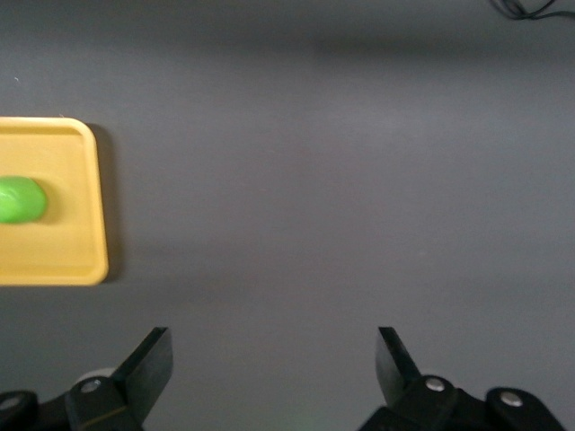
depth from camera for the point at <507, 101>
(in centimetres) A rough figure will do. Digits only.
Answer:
55
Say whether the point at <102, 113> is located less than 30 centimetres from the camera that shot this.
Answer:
no
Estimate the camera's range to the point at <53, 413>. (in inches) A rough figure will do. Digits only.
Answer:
4
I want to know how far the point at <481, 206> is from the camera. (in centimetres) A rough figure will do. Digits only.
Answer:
58
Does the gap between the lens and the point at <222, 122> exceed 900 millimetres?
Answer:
no
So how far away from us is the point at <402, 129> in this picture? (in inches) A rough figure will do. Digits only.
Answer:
22
